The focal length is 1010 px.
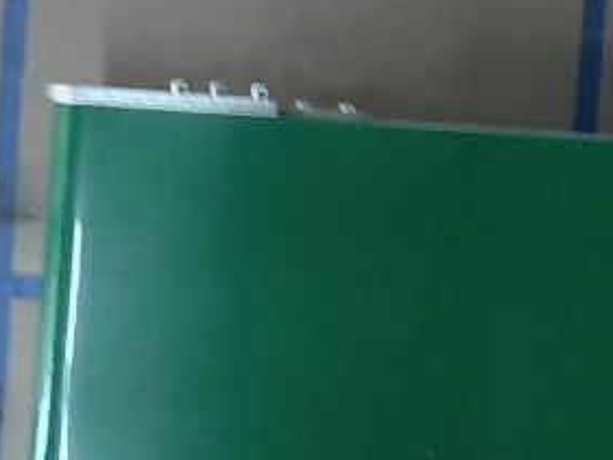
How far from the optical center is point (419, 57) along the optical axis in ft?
1.402

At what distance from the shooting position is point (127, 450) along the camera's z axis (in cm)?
36.5

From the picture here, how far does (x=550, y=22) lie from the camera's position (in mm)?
430

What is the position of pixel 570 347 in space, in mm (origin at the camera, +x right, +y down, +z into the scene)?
(96, 42, 377)

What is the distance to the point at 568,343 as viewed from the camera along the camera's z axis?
0.377 m

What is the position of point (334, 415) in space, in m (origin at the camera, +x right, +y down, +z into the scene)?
(0.010, 0.067, 0.371)

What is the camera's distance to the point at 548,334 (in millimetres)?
376

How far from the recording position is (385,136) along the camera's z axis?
0.363 meters

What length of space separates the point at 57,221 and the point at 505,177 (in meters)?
0.161

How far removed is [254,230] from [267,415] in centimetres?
6.7

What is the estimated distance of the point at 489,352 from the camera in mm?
375

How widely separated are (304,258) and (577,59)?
0.515 feet

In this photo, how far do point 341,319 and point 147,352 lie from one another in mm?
71

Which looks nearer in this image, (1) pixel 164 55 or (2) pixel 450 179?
(2) pixel 450 179

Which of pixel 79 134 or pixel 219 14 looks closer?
pixel 79 134

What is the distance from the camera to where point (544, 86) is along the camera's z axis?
433 mm

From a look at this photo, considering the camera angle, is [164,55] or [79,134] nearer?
[79,134]

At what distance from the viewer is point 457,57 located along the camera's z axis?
1.406 ft

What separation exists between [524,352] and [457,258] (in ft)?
0.139

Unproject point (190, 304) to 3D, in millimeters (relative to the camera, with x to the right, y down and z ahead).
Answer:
(-42, 27, 364)

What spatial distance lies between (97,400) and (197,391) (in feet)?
0.118
